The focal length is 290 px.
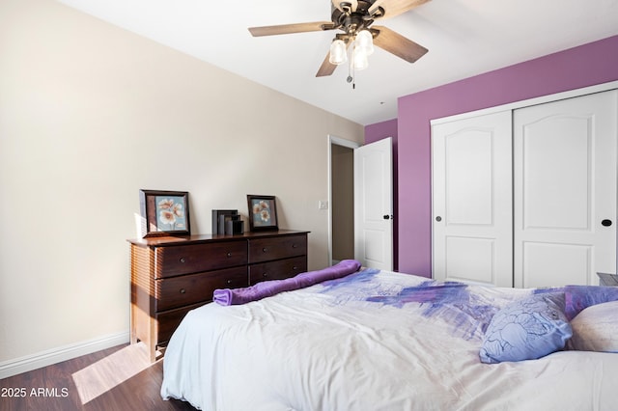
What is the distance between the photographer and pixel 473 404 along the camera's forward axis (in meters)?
0.72

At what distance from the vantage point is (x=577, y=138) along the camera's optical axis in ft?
8.46

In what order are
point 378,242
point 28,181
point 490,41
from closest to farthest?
point 28,181
point 490,41
point 378,242

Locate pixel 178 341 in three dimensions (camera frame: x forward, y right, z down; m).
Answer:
(1.43, -0.65, 0.68)

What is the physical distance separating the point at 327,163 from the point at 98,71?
274cm

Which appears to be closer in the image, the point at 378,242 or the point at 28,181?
the point at 28,181

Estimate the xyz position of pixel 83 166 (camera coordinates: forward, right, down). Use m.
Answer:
(2.12, -1.67, -0.29)

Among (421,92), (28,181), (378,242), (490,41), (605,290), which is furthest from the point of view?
(378,242)

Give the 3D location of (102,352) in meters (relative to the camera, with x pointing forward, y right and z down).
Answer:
(2.13, -1.53, 1.09)

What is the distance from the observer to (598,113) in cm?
249

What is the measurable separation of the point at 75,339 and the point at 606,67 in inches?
188

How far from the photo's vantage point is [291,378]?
3.01 feet

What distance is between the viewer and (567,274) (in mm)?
2625

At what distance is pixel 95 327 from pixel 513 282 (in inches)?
148

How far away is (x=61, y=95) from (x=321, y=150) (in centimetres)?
278

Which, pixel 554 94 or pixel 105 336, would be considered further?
pixel 554 94

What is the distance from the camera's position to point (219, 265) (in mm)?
2291

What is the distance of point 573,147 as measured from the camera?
2598 millimetres

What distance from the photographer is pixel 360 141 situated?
473 centimetres

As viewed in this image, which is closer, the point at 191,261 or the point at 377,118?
the point at 191,261

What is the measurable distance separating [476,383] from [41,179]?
2.65 m

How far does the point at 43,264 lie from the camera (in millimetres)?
1956

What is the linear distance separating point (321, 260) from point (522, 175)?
8.27 feet
